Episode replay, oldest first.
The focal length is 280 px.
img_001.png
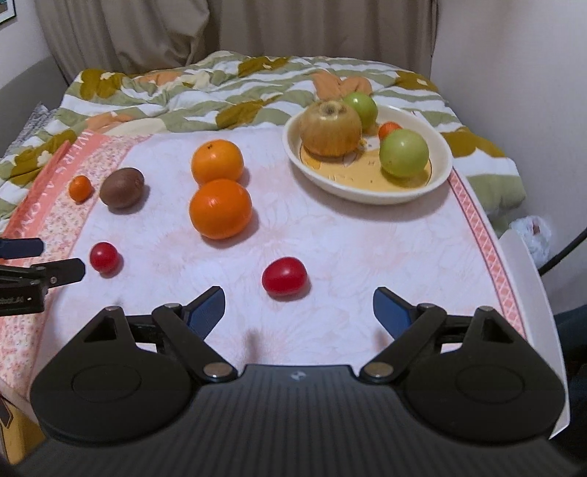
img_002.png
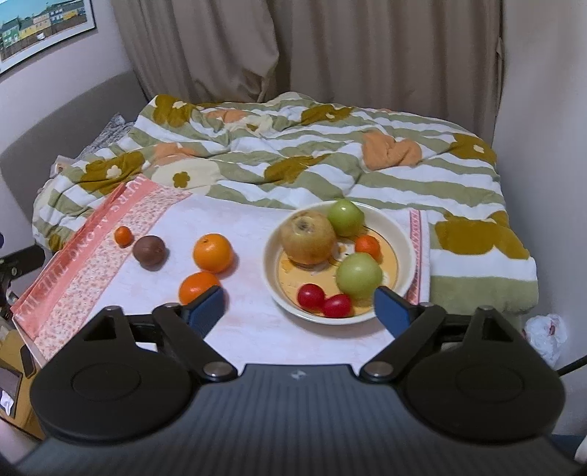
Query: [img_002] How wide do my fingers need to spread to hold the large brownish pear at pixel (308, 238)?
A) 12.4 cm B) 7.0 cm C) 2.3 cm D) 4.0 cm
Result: B) 7.0 cm
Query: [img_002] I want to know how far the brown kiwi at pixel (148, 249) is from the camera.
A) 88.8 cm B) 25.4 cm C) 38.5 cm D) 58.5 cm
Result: C) 38.5 cm
